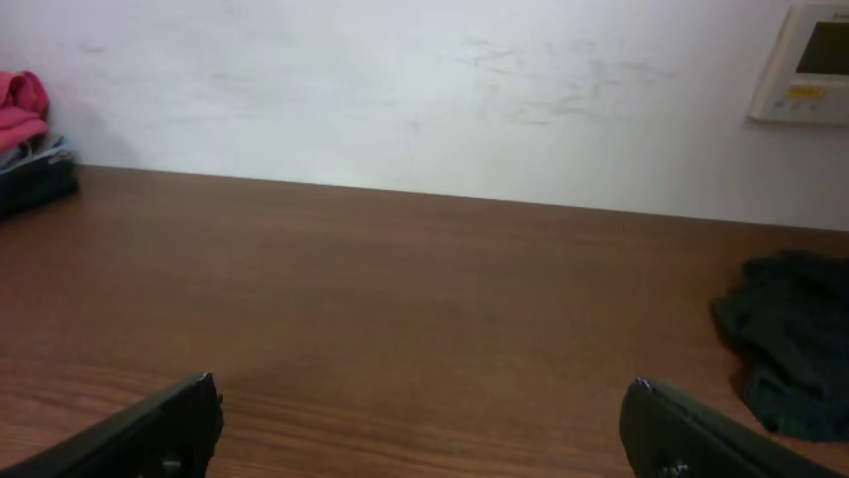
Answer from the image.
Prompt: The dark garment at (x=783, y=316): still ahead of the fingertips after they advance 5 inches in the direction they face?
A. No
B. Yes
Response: B.

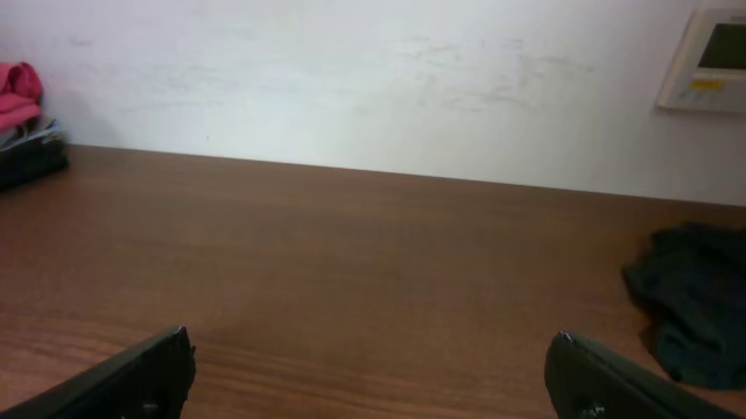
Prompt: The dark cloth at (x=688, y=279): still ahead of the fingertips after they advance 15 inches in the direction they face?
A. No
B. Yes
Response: A.

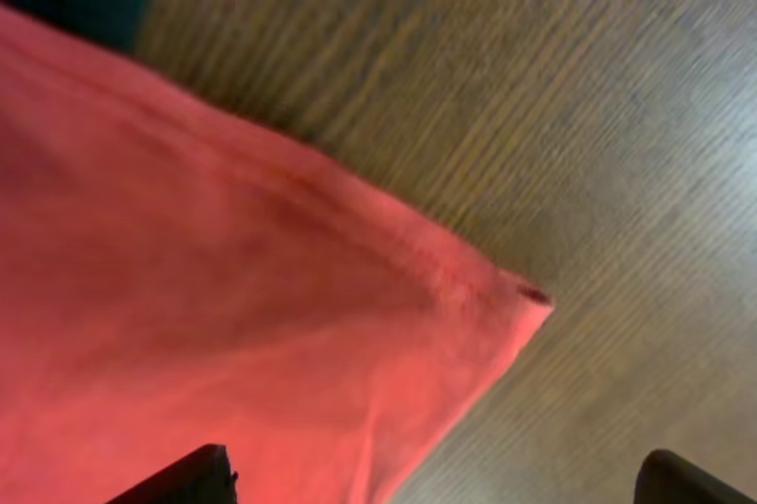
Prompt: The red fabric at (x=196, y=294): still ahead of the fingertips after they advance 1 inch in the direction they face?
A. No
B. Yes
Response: B.

